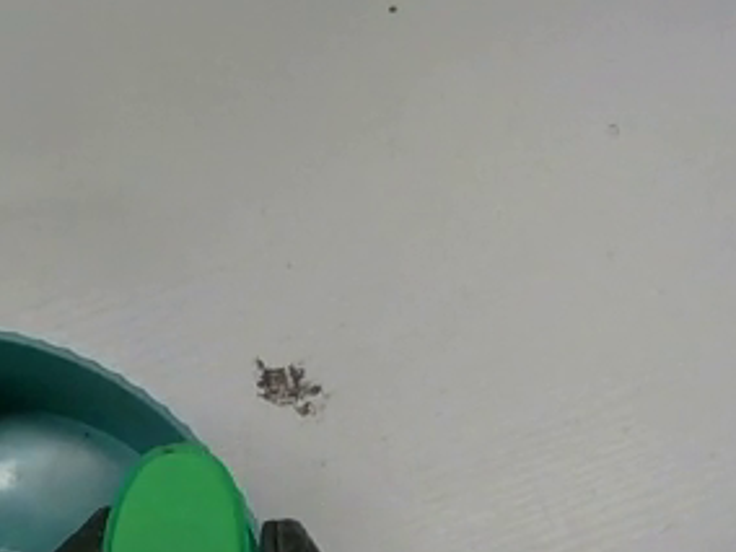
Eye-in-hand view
1. the camera and the surface at column 146, row 278 less than 70 cm apart? Return a boolean.
true
2. Depth of the surface at column 548, row 164 from the viewer?
34.4 cm
3. Range to the surface at column 475, row 330?
32.1 cm
4. which is nearer, the surface at column 107, row 206 or the surface at column 726, row 94
the surface at column 107, row 206
